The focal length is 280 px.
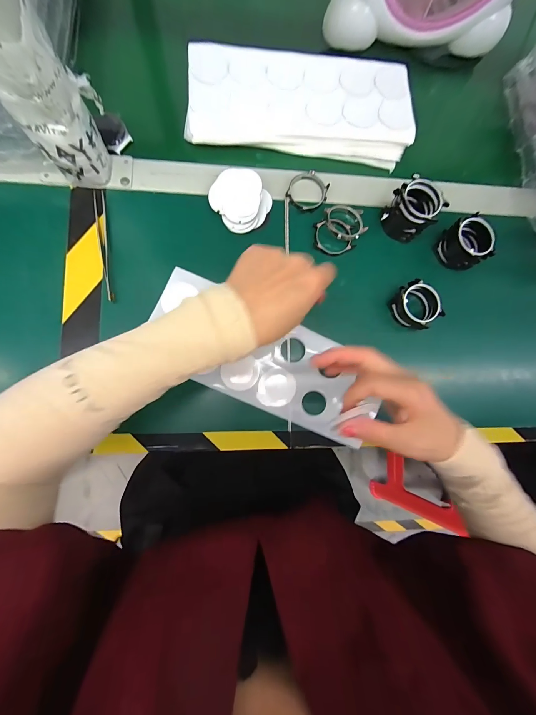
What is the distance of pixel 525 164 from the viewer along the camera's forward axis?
1.223 ft

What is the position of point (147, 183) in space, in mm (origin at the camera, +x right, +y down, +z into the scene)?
(-144, -206, 335)

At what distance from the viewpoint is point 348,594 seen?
0.211 m

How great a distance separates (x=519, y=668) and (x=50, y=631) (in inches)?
11.28

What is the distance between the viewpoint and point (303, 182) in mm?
350

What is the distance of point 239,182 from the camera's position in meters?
0.332

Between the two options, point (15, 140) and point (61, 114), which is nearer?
point (61, 114)

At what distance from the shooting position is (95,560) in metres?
0.209

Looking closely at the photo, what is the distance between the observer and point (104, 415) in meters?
0.187

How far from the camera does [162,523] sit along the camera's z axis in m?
0.387

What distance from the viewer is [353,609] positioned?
199 millimetres

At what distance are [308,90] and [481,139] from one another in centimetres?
30.9

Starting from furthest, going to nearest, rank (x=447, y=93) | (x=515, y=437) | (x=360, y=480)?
(x=360, y=480)
(x=447, y=93)
(x=515, y=437)

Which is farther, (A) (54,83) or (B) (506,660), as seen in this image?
(A) (54,83)

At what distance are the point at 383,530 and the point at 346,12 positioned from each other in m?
1.327

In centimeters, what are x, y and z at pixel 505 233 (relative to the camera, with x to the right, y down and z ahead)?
(33.9, -17.7, 40.3)

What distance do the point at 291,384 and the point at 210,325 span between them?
0.159m

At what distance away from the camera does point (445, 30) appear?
0.381 m

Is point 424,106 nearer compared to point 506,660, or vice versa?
point 506,660

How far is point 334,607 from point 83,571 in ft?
0.577

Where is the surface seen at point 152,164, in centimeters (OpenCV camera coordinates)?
(-13.7, -22.9, 33.4)

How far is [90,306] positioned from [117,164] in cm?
17.2

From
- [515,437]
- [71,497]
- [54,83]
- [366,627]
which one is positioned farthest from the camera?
[71,497]
